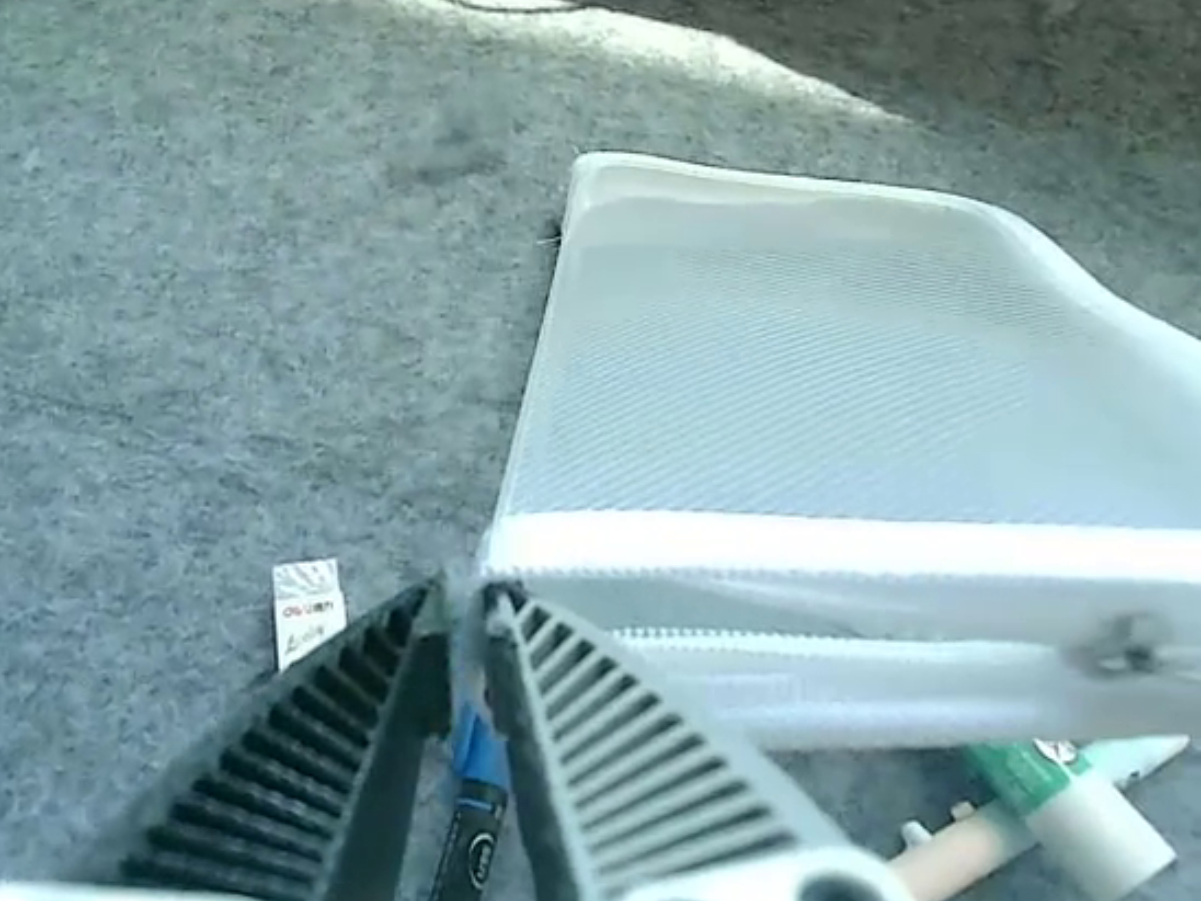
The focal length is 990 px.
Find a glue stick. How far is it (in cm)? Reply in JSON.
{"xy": [1081, 820], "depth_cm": 21.7}
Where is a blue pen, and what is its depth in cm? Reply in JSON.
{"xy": [478, 757], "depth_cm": 22.6}
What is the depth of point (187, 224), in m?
0.289
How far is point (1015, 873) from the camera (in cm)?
22.1
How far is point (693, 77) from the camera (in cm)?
33.0
